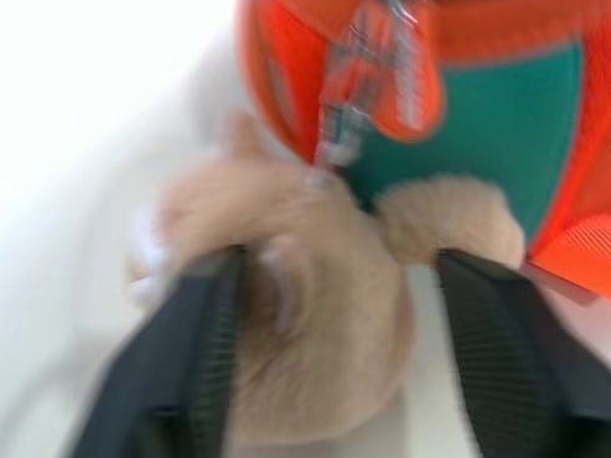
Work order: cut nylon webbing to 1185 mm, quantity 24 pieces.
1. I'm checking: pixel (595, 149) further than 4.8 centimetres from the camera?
yes
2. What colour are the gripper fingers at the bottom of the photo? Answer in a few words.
Dark grey or black
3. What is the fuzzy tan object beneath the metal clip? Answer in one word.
Plush
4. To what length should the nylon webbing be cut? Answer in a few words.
1185 mm
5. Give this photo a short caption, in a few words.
Soft toy between gripper fingers
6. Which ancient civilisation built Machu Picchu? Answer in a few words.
The Inca
